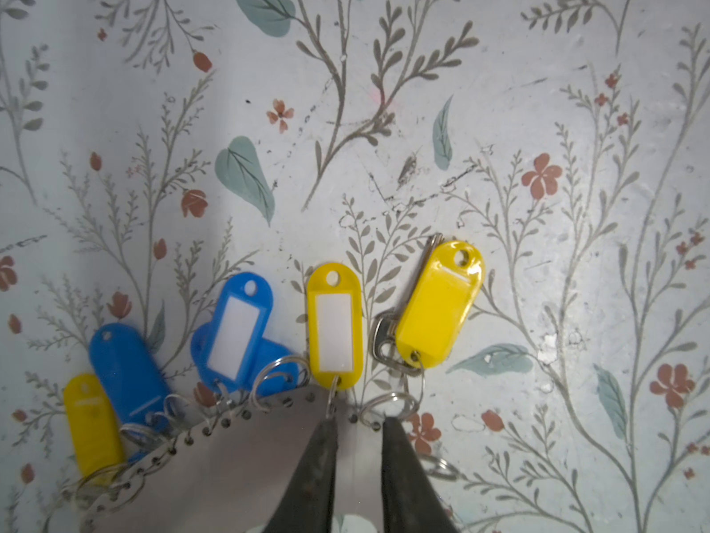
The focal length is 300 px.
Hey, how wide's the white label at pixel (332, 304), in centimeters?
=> Close to 1.4 cm.
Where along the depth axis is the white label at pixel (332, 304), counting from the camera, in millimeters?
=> Somewhere near 122 mm.
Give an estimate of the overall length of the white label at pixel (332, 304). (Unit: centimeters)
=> 3.1 cm.
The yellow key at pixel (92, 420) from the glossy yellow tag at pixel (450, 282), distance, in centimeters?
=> Close to 16.7 cm.
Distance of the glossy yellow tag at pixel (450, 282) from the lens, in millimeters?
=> Somewhere near 113 mm.
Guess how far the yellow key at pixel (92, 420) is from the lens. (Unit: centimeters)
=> Depth: 13.5 cm.
